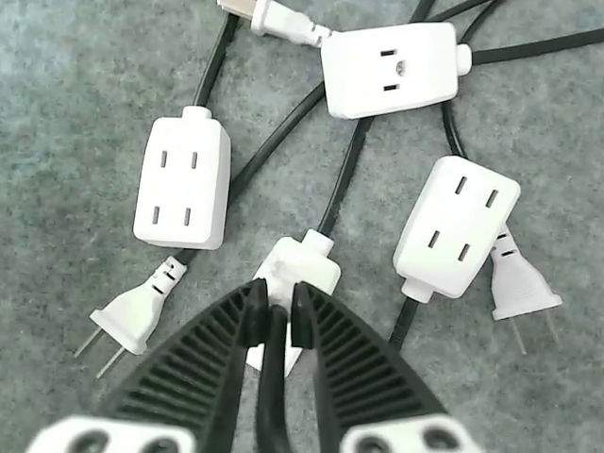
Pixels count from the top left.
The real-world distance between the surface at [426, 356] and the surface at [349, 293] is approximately 40 mm.
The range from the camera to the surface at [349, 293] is 176 mm.
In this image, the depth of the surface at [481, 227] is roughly 154 mm.
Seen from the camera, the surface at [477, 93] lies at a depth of 179 mm.
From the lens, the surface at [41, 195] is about 179 mm away.
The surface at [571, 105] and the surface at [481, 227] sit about 74 mm from each other.
